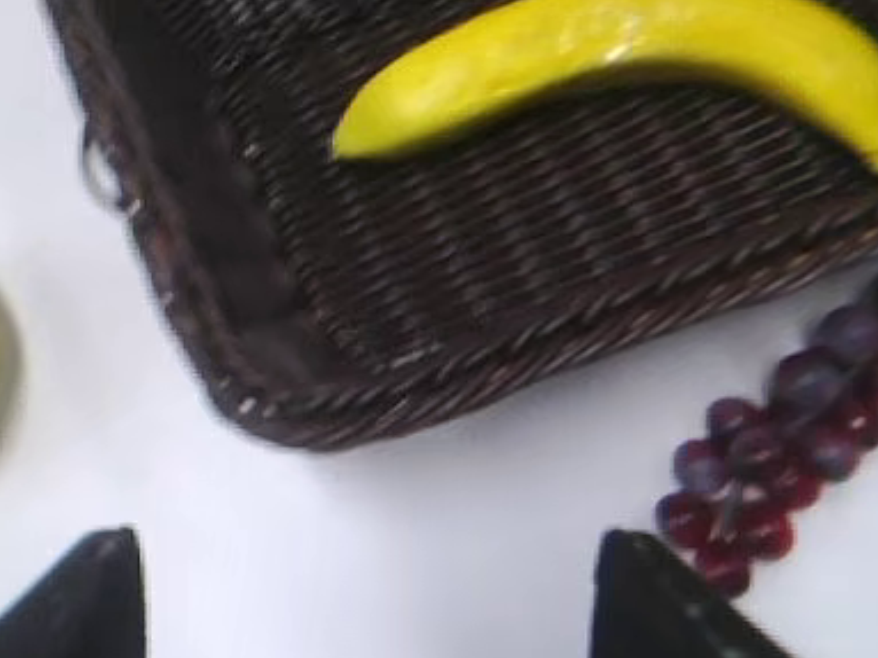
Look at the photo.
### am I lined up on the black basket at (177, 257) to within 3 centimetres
No.

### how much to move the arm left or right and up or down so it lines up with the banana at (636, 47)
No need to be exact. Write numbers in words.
Right by nine centimetres, up by two centimetres.

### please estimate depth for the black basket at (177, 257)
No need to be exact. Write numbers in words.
Thirty-three centimetres.

